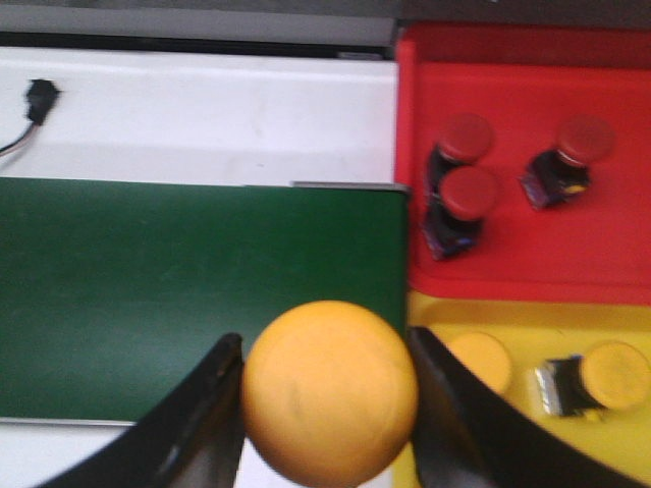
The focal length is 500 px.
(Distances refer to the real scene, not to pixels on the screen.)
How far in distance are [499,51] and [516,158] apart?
0.10 m

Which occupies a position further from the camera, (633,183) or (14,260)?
(633,183)

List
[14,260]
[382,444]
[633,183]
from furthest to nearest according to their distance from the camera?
[633,183]
[14,260]
[382,444]

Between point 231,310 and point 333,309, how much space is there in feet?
0.65

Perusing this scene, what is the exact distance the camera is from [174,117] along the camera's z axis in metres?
0.43

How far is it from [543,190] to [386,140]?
13.0 cm

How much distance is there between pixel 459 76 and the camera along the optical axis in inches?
17.66

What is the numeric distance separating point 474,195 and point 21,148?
0.37 m

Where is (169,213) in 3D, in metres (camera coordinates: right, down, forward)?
(-0.100, -0.020, 0.321)

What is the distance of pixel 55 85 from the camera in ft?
1.44

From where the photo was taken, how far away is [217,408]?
86mm

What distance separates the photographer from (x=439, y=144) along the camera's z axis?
0.34 meters

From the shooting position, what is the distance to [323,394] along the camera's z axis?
96 millimetres

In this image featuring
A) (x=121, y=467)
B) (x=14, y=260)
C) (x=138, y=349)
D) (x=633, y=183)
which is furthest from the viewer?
(x=633, y=183)

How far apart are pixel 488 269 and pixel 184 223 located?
21.9cm

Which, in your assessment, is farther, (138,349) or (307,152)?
(307,152)

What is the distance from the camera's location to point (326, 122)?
432mm

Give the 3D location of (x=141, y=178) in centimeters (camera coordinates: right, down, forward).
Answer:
(-15.1, -5.3, 41.0)

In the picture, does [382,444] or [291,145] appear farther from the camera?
[291,145]

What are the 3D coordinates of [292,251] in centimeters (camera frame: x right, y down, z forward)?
(-2.0, 0.4, 31.1)

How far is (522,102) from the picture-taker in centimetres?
43.7

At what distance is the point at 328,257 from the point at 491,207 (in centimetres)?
10.6

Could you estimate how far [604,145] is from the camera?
329 mm
